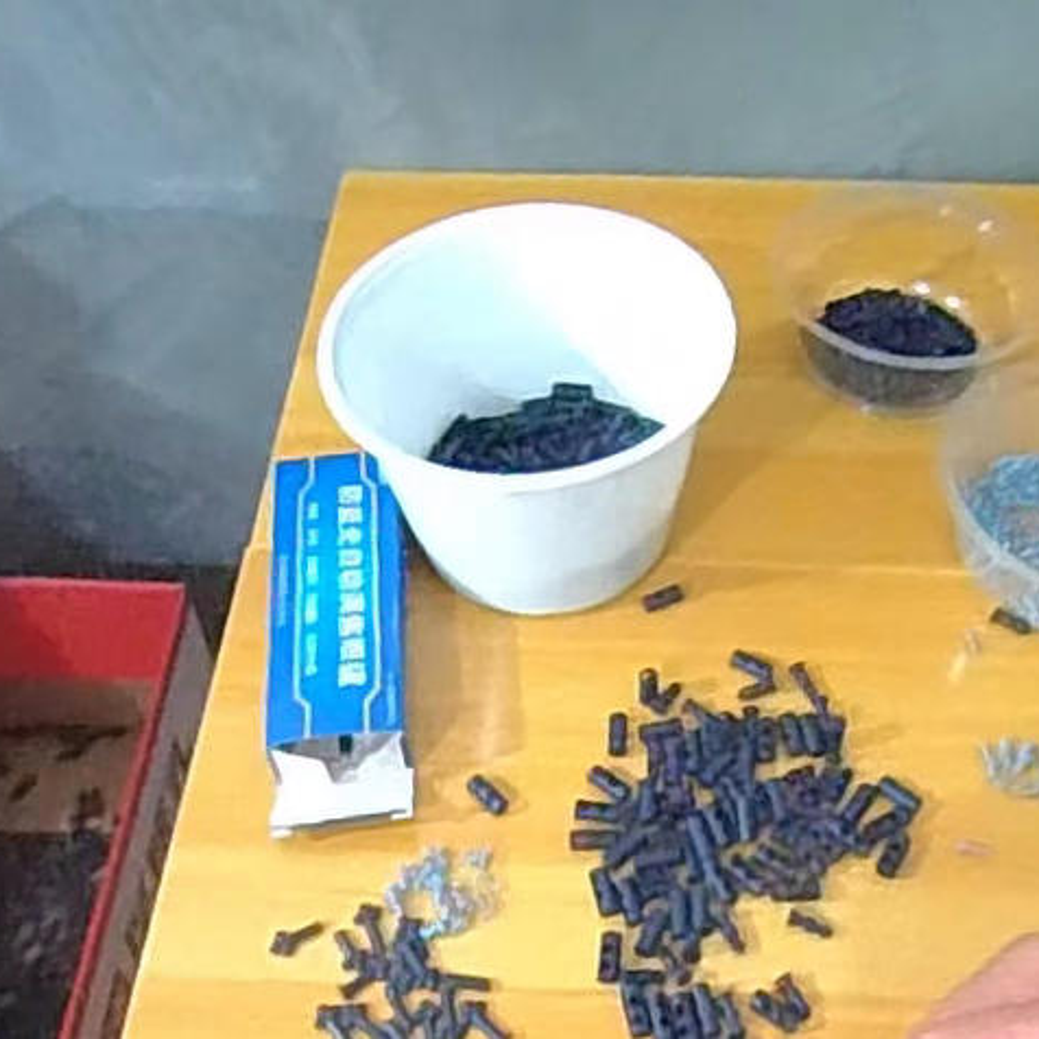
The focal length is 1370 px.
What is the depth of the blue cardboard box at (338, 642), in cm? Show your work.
Endpoints: (329, 453), (341, 823)
True size ≈ 15.8 cm
Size in pixels = √((341 - 329)² + (823 - 453)²) = 370 px
Depth = focal length · true size / size in pixels = 1370 · 15.8 / 370 = 58.5 cm
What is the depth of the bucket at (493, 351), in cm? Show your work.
Endpoints: (316, 364), (734, 364)
True size ≈ 18.5 cm
Size in pixels = 734 - 316 = 418 px
Depth = focal length · true size / size in pixels = 1370 · 18.5 / 418 = 60.6 cm
